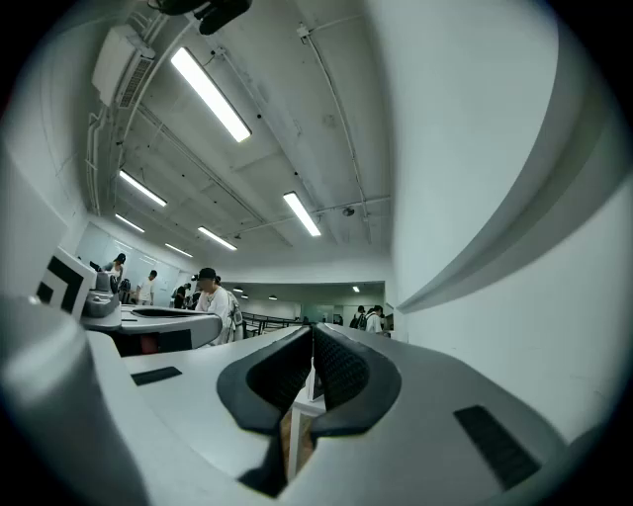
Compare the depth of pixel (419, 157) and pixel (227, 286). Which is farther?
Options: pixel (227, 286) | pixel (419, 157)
pixel (227, 286)
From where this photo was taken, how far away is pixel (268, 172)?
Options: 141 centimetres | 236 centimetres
236 centimetres
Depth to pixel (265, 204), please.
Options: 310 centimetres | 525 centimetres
310 centimetres
